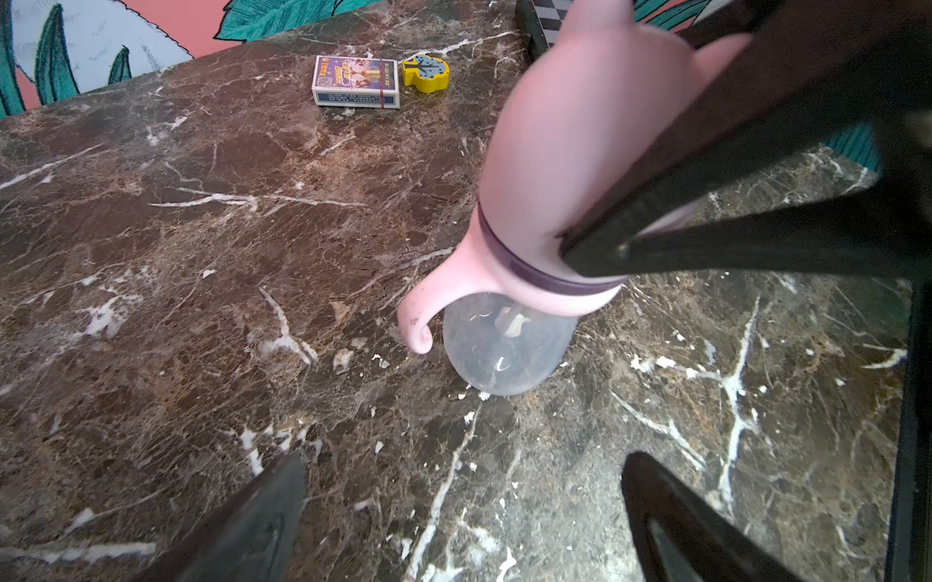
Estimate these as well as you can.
<question>Looking at the yellow clock-shaped toy at <426, 74>, how wide is it?
A: 106 mm B: 75 mm C: 53 mm</question>
<answer>C</answer>
<question>Check the length of the card box at <355, 81>.
A: 48 mm B: 89 mm</question>
<answer>B</answer>
<question>Work out how far the card box at <355, 81> is from the pale pink collar at <555, 297>.
A: 170 mm B: 487 mm C: 343 mm D: 241 mm</question>
<answer>C</answer>
<question>Which is farther from the spot the photo was taken from, the card box at <355, 81> or the pale pink collar at <555, 297>?
A: the pale pink collar B: the card box</question>
<answer>B</answer>
<question>Tell me how far into the scene the yellow clock-shaped toy at <426, 74> sits, measured from the camera.
A: 377 mm B: 244 mm</question>
<answer>A</answer>
